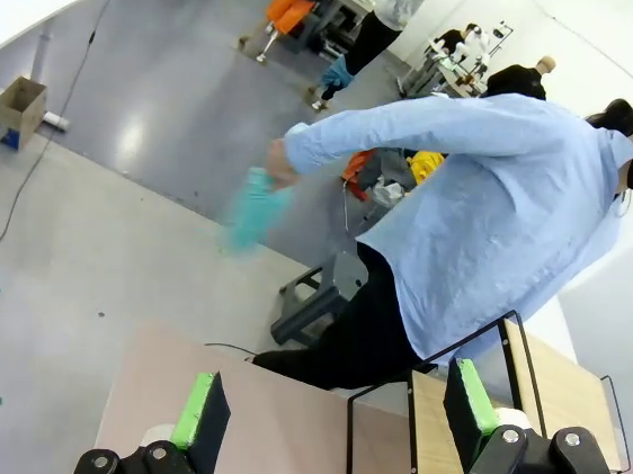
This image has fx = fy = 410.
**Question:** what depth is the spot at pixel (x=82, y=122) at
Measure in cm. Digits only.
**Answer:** 187.7

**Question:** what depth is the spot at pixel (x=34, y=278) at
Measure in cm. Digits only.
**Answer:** 128.8

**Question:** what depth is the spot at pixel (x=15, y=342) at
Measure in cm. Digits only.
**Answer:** 111.5

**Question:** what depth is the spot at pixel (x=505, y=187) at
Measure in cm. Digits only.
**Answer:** 68.0

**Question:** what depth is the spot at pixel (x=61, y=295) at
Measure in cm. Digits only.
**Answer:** 133.0

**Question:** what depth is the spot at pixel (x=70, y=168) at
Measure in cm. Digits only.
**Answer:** 166.3

